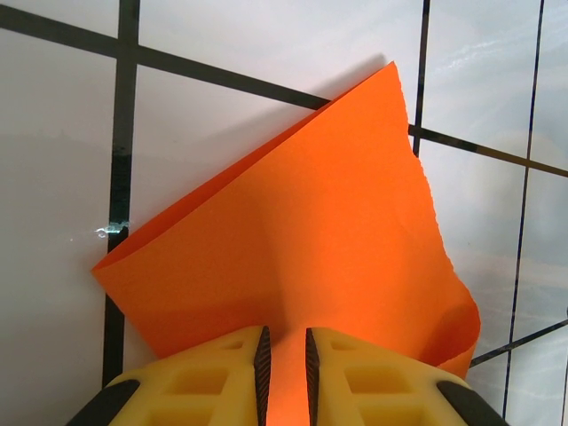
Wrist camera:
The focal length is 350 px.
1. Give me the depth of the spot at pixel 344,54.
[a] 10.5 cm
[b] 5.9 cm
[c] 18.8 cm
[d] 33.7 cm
[a] 10.5 cm
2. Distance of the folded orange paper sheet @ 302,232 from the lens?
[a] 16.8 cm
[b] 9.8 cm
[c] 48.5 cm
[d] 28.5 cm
[b] 9.8 cm
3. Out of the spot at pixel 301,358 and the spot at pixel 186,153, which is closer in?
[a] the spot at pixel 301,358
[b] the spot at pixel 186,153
[b] the spot at pixel 186,153
